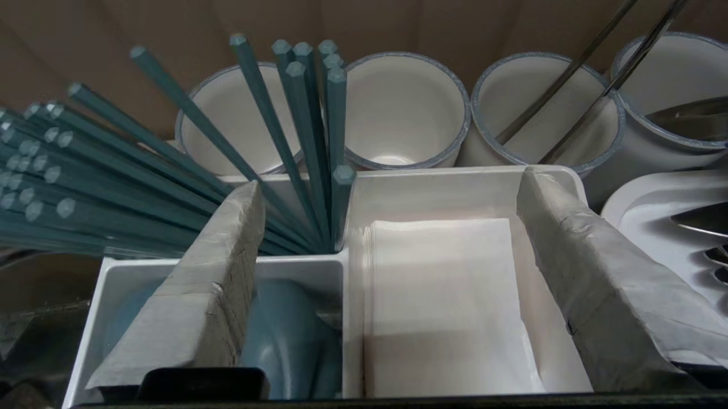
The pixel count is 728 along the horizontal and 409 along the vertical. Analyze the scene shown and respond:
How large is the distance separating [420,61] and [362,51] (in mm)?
47

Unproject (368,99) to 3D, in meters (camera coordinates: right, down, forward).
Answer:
(0.002, -0.086, 0.296)

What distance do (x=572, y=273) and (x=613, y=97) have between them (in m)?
0.230

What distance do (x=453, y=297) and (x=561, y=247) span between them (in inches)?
6.30

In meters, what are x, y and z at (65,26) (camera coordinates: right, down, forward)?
(-0.212, -0.126, 0.256)

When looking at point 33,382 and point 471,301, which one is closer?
point 471,301

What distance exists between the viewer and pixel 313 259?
20.8 cm

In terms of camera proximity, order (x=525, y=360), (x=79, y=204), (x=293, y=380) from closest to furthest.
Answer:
(x=79, y=204), (x=293, y=380), (x=525, y=360)

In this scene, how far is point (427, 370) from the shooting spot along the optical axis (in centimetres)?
22.4

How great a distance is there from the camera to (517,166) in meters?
0.230

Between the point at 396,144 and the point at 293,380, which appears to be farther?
the point at 396,144

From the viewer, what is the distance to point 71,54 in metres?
0.278

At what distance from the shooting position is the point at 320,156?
16.5cm

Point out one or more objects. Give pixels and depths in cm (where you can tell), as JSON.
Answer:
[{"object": "white caddy", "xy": [443, 193], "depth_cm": 24.7}, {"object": "chopsticks", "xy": [306, 142]}]

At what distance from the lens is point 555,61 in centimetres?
27.8

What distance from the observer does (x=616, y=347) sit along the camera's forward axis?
0.228 ft

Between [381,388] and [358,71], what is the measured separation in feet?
0.744

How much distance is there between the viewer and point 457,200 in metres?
0.251
